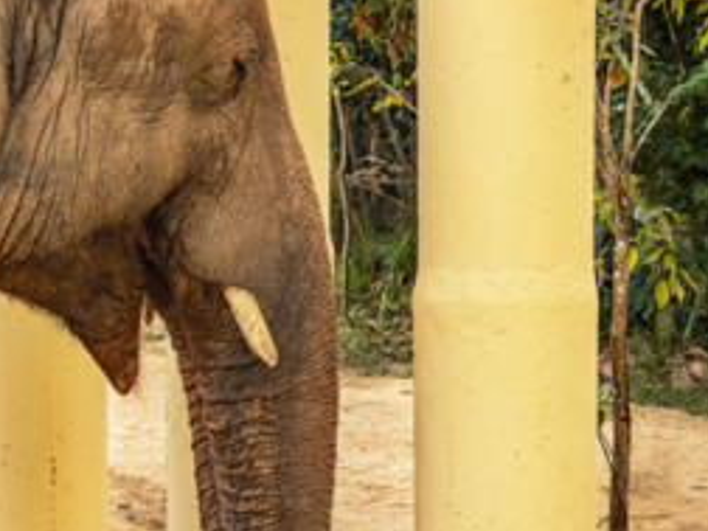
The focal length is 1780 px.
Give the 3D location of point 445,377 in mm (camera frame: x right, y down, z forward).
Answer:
(211, 260, 4105)

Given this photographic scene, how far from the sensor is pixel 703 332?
13.1m

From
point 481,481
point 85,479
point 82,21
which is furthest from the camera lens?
point 85,479

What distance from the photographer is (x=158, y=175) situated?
11.0 feet

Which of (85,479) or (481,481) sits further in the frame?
(85,479)

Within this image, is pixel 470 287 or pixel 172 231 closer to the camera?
pixel 172 231

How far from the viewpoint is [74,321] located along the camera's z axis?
354cm

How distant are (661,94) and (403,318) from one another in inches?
104

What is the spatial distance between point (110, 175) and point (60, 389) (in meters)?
2.46

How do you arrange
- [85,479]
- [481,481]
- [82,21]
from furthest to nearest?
[85,479] → [481,481] → [82,21]

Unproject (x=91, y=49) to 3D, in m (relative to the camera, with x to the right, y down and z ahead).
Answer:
(-0.47, -0.39, 3.22)

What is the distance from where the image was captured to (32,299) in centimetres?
353

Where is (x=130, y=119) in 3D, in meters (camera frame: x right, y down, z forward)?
(-0.41, -0.27, 3.30)

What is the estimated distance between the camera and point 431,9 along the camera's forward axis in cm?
411

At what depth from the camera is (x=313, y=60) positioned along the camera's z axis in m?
4.67

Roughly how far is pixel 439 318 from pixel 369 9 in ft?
6.71

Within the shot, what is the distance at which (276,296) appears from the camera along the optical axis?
3.47 m

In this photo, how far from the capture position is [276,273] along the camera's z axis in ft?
11.4

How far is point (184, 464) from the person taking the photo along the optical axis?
4.64m

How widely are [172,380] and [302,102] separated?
80cm

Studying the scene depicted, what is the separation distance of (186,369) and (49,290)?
0.33 m

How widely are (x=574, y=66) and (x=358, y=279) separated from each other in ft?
34.3

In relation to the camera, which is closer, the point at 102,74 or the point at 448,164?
the point at 102,74
